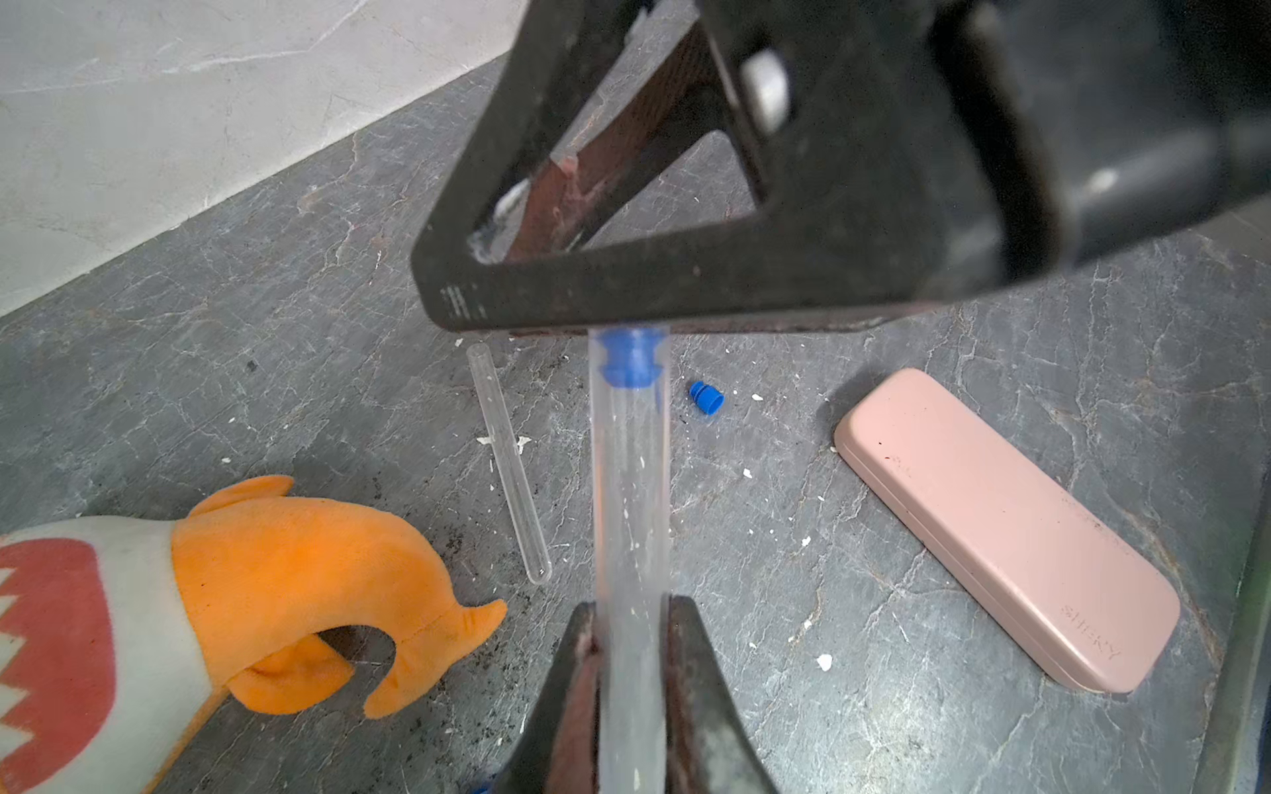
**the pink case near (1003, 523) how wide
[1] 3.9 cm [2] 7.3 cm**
[2] 7.3 cm

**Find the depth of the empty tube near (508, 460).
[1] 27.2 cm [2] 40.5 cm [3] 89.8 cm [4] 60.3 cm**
[1] 27.2 cm

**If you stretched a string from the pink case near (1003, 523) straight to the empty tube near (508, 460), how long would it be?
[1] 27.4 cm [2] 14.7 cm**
[1] 27.4 cm

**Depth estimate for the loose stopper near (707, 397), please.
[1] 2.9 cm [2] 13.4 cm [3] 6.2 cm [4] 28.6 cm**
[4] 28.6 cm

